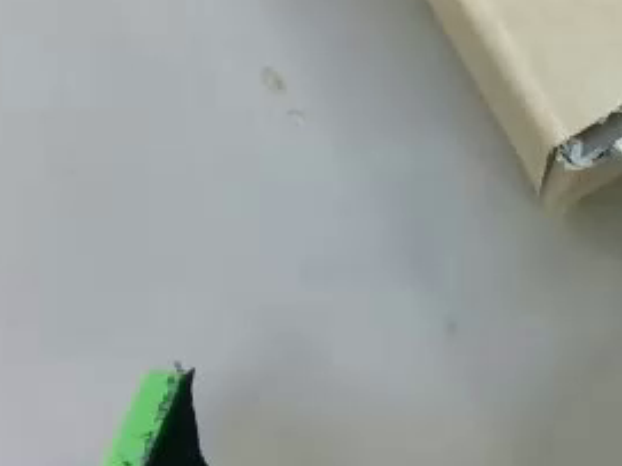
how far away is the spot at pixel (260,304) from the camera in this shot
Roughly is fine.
10 in
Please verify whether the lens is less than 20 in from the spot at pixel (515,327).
Yes
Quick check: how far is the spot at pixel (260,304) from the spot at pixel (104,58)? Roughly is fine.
4 in
